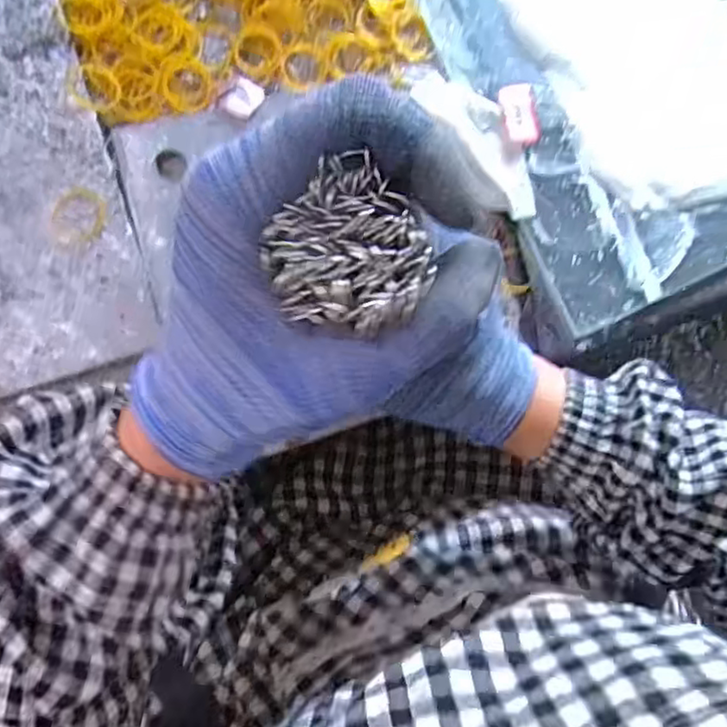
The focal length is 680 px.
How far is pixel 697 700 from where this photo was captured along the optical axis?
198 millimetres

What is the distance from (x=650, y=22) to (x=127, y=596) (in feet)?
1.492

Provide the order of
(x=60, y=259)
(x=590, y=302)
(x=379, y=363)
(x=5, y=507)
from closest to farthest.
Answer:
(x=379, y=363)
(x=5, y=507)
(x=60, y=259)
(x=590, y=302)

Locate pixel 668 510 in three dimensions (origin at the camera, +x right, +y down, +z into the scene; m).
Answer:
(0.138, 0.067, 0.307)

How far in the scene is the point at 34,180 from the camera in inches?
15.24

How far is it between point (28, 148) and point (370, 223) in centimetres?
29.7

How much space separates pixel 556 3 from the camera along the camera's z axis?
0.440 meters

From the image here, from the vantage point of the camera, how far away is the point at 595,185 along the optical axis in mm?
429

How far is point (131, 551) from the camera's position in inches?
8.69

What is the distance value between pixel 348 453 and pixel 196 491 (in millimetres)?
275

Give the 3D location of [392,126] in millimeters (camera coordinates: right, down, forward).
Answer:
(8, -62, 177)

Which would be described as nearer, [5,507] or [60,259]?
[5,507]

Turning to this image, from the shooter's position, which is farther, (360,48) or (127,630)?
(360,48)

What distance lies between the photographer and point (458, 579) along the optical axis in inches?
15.67

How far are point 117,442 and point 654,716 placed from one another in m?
0.184

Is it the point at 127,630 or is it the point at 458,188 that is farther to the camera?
the point at 127,630

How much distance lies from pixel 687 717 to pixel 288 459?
324 mm

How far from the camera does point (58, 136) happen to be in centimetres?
39.0

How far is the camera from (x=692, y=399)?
47.38 inches

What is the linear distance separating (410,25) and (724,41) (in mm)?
209

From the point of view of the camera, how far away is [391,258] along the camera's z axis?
178 mm

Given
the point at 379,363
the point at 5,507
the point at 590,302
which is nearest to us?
the point at 379,363

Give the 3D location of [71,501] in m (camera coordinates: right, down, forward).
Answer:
(-0.094, 0.044, 0.219)
